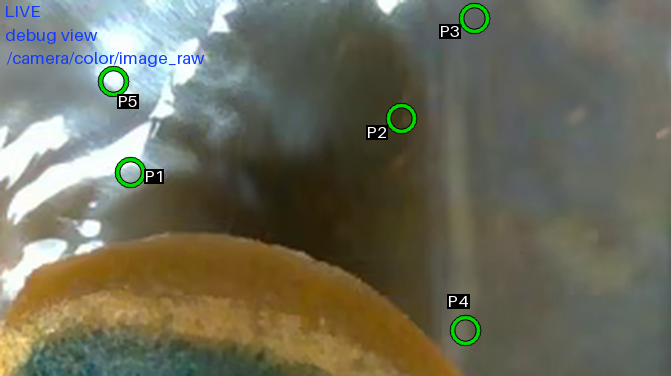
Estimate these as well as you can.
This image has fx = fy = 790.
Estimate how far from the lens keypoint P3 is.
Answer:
About 13.6cm
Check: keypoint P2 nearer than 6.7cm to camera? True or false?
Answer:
False
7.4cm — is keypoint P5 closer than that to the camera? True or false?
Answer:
False
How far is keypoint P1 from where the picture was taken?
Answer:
About 13.5cm
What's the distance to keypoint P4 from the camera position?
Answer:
About 14.4cm
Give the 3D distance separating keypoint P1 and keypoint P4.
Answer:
About 6.5cm
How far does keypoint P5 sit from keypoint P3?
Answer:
About 6.0cm
